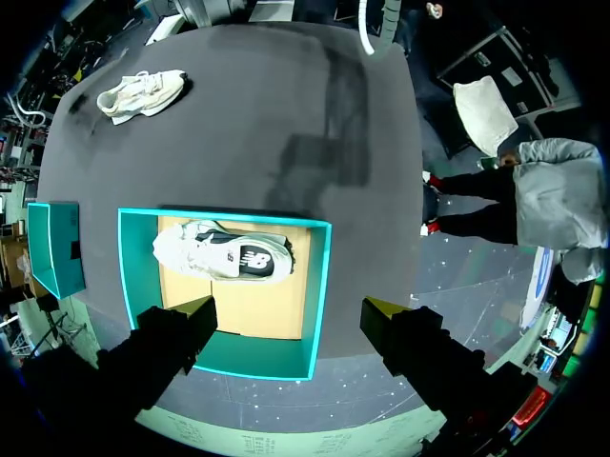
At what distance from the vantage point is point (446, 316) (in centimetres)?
128.3

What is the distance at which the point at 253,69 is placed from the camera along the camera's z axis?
1.263 ft

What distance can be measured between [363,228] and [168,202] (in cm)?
45.1

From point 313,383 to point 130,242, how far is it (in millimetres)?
1543

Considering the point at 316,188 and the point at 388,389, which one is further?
the point at 388,389

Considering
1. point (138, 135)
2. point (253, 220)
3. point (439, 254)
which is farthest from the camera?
point (439, 254)

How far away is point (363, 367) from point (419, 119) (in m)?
1.93

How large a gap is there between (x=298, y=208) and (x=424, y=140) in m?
1.33

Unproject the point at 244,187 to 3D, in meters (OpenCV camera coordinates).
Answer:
(-0.112, -0.085, 0.407)

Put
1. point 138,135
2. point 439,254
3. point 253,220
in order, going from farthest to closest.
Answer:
point 439,254
point 138,135
point 253,220

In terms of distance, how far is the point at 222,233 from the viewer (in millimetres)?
343

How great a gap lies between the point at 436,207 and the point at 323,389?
5.385 feet

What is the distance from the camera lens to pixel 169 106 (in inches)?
14.76

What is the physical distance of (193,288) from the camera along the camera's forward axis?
0.41 m

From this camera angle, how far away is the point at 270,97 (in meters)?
0.40

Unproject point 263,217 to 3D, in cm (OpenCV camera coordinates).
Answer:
(-4.8, -1.4, 27.5)

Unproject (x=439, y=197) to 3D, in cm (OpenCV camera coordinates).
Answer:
(103.1, -21.9, 119.4)

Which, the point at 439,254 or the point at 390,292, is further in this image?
the point at 439,254

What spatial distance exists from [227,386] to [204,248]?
1.55 m

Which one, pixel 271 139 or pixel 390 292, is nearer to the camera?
pixel 271 139

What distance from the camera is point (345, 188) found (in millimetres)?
424

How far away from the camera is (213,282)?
1.344ft

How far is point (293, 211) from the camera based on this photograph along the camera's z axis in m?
0.42
